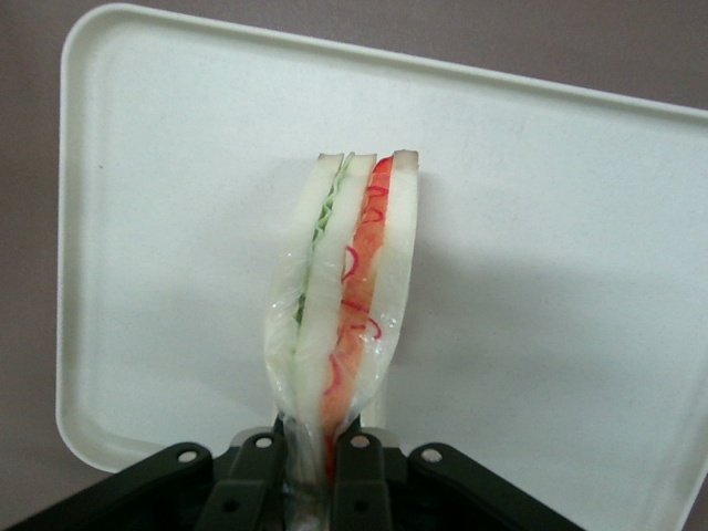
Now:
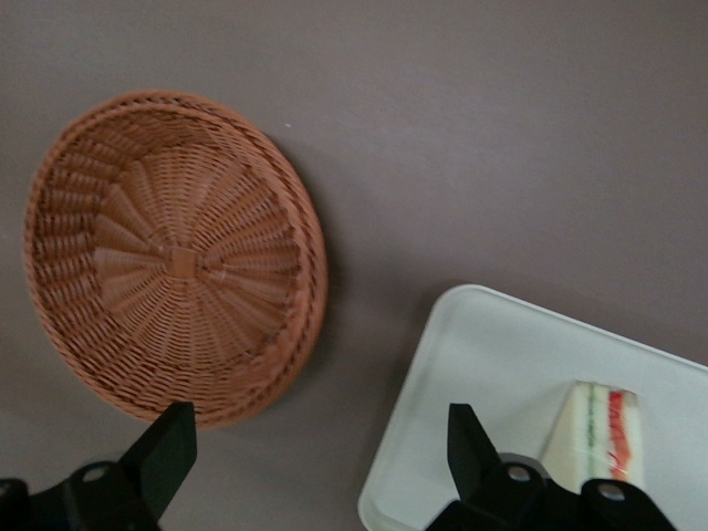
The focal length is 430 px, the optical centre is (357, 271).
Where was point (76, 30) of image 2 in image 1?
out of view
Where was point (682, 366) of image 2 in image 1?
[472, 91]
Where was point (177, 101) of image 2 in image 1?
out of view
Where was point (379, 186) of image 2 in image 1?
out of view
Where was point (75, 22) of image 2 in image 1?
out of view
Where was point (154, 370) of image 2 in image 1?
out of view
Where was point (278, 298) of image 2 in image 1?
out of view
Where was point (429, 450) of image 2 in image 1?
[142, 319]
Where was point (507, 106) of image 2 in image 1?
out of view
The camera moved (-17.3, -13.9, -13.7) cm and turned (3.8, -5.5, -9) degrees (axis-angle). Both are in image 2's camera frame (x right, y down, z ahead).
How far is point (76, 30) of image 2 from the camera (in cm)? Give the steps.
Match in image 1: out of view, so can't triangulate
Depth by eye ≈ 41.2 cm
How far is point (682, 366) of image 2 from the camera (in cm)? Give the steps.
Match in image 1: (472, 91)
Lens distortion: small
Corrected for the turn = (472, 91) rotated by (-3.8, 5.5, 9) degrees = (539, 142)
Disparity in y = 142 - 366 = -224 px
Pixels from centre = 142 - 271 = -129 px
Depth = (focal length · move down - pixels from centre · move ahead) / disparity = (430 · (-13.9) - (-129) · (-13.7)) / (-224) = (-5977 - 1767.3) / (-224) = -7744.3 / (-224) = 34.6 cm
